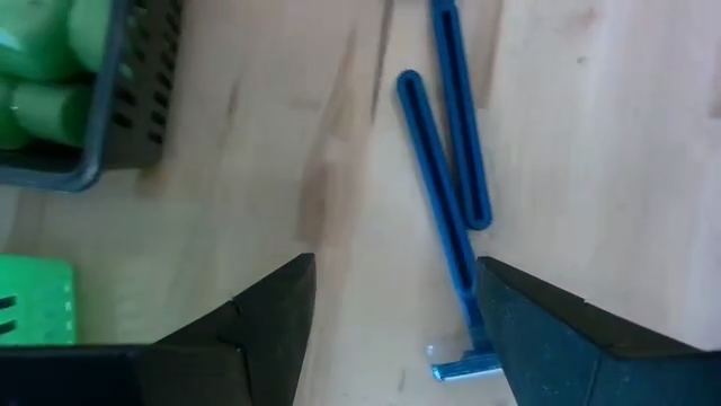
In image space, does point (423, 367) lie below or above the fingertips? below
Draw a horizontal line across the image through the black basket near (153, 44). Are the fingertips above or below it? below
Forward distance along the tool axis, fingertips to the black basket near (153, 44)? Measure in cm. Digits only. 3.0
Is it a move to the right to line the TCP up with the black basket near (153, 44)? no
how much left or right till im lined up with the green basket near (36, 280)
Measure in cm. left 11.6
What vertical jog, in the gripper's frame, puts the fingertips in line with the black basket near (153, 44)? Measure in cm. up 6.5
